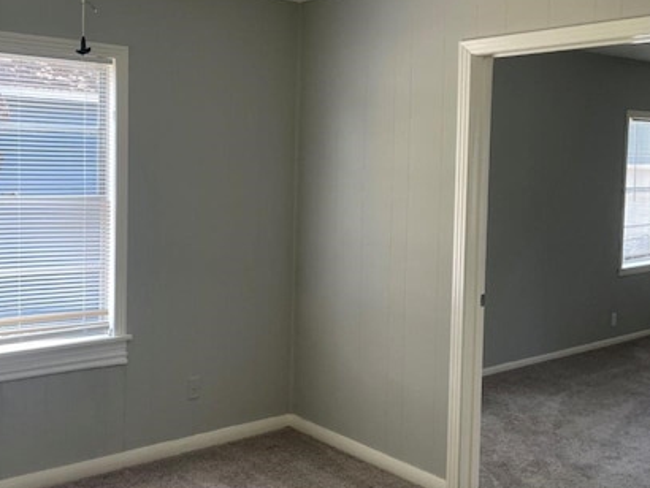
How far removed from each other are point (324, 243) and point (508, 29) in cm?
157

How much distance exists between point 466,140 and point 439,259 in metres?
0.58

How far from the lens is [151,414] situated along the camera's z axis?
4.01 meters

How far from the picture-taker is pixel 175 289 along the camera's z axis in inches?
158

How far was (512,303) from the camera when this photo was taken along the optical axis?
19.6 ft

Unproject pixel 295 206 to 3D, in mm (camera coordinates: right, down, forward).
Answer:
(-174, -220, 4490)

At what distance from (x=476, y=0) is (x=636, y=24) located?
762 mm

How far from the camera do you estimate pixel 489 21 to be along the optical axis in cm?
343

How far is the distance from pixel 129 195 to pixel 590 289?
14.3ft

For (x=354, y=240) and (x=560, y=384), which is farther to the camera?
(x=560, y=384)

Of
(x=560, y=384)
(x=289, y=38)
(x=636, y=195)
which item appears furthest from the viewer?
(x=636, y=195)

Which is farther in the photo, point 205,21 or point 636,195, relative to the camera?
point 636,195

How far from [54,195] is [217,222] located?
0.93m

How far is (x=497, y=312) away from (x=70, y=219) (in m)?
3.41

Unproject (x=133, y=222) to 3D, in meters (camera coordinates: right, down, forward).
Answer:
(-0.97, -0.11, 3.81)

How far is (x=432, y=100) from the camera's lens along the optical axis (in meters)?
3.68

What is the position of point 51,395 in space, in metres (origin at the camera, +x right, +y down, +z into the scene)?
(-1.32, 0.73, 3.64)

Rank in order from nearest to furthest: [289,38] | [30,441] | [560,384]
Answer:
[30,441] < [289,38] < [560,384]

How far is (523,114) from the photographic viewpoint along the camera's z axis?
19.3 ft

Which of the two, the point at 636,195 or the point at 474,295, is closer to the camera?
the point at 474,295

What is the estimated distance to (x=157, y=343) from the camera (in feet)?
13.1

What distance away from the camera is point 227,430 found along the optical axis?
171 inches

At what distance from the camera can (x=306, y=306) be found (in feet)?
14.7
